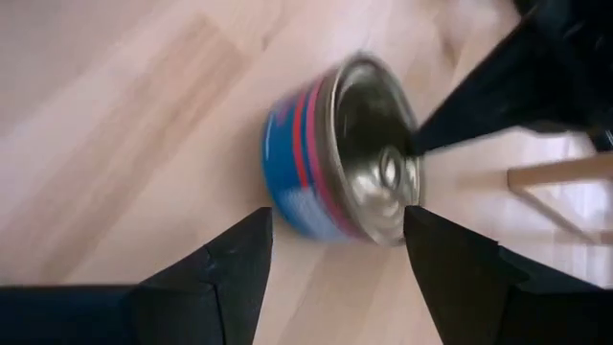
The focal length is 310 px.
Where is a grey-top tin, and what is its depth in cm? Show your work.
Location: (371, 168)
Edge pixels: (357, 55), (380, 243)
Apparent size = sqrt((380 - 357)^2 + (243 - 55)^2) = 189 px
True size: about 8.6 cm
Distance = focal length * true size / apparent size = 310 * 8.6 / 189 = 14.1 cm
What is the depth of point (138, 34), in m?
0.14
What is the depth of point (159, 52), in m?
0.14
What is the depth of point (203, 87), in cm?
15.1
